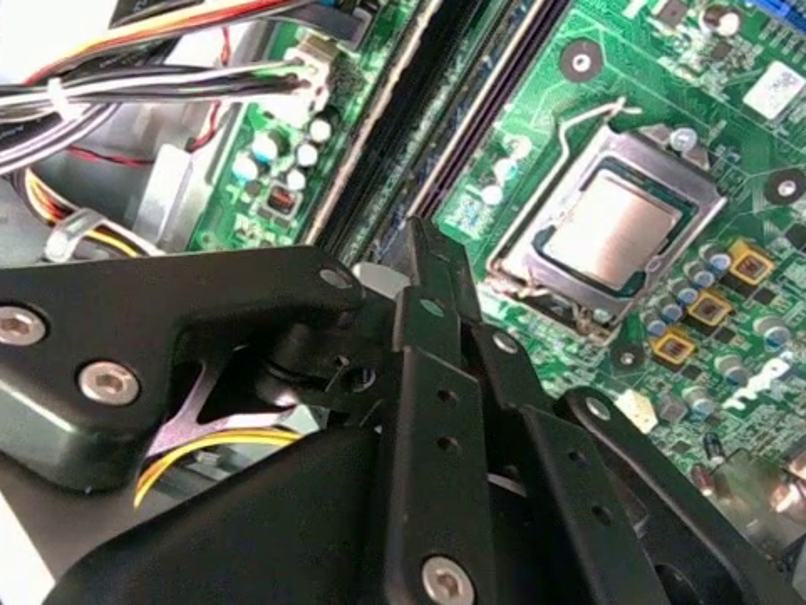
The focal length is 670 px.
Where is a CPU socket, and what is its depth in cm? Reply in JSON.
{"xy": [609, 220], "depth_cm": 20.5}
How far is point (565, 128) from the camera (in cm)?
19.5
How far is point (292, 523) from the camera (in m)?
0.072
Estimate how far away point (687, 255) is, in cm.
21.0
